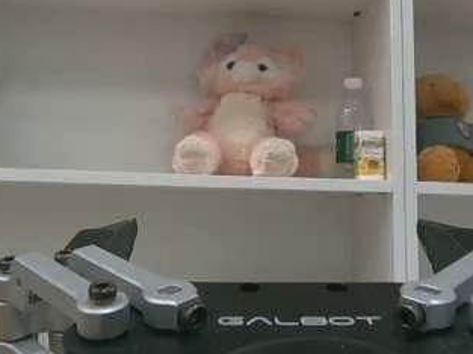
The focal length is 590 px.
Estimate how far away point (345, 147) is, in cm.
99.7
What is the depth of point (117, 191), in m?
1.090
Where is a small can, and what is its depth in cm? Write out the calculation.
Position in the image: (369, 142)
Edge pixels: (369, 130), (371, 178)
Apparent span = √((371 − 369)² + (178 − 130)²) = 48 px
True span ≈ 7.6 cm
Depth = focal length × true span ÷ apparent span = 590 × 7.6 ÷ 48 = 93.4 cm
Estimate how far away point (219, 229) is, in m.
1.094
